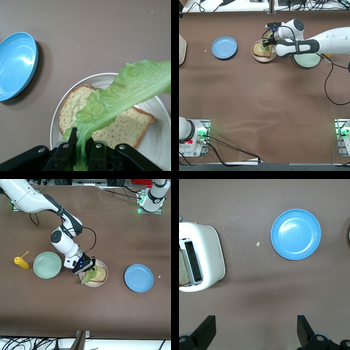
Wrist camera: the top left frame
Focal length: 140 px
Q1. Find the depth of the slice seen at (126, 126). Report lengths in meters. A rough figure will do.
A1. Roughly 0.20 meters from the viewpoint.

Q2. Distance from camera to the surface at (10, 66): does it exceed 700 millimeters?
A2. No

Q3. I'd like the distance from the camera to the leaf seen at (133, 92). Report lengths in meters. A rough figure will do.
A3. Roughly 0.13 meters.

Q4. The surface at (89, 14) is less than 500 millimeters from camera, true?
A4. Yes

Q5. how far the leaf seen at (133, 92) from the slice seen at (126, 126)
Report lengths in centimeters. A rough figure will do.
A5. My estimate is 9 centimeters.

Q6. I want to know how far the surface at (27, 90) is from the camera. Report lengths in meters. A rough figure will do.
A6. The depth is 0.36 meters.

